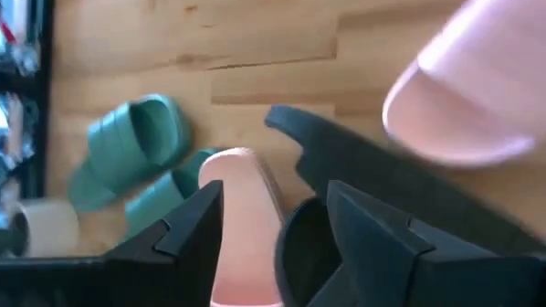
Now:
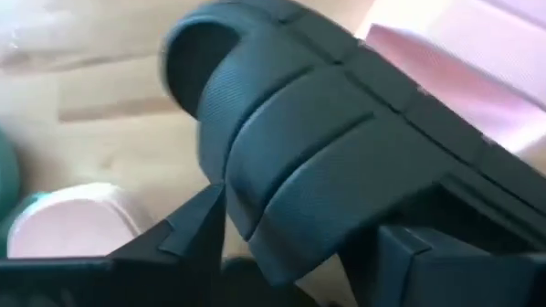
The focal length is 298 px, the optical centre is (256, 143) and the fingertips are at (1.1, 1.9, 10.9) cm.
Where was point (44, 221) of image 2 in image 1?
[214, 166]
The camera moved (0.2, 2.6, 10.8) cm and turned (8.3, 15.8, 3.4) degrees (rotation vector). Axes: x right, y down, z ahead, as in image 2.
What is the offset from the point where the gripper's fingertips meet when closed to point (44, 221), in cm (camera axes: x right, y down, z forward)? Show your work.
In image 1: (214, 166)
Lens distortion: small
Without the rotation = (214, 166) rotated by (-8.3, -15.8, -3.4) degrees = (125, 220)
Disparity in x = 125 - 44 = 81 px
Pixels from centre = 125 - 256 = -131 px
Depth = (focal length * move right - pixels from centre * move ahead) / disparity = (298 * 0.2 - (-131) * 10.8) / 81 = (59.6 - (-1414.8)) / 81 = 1474.4 / 81 = 18.2 cm
Right of the camera = (x - centre x) * depth / focal length = (44 - 256) * 18.2 / 298 = -12.9 cm
Down from the camera = (y - centre y) * depth / focal length = (221 - 143) * 18.2 / 298 = 4.8 cm
From the fingertips = (right, down, depth) - fingertips = (-12.9, 4.8, 18.2) - (1.1, 1.9, 10.9) = (-14.0, 2.9, 7.3) cm
If I closed now, would that point be between the fingertips? no
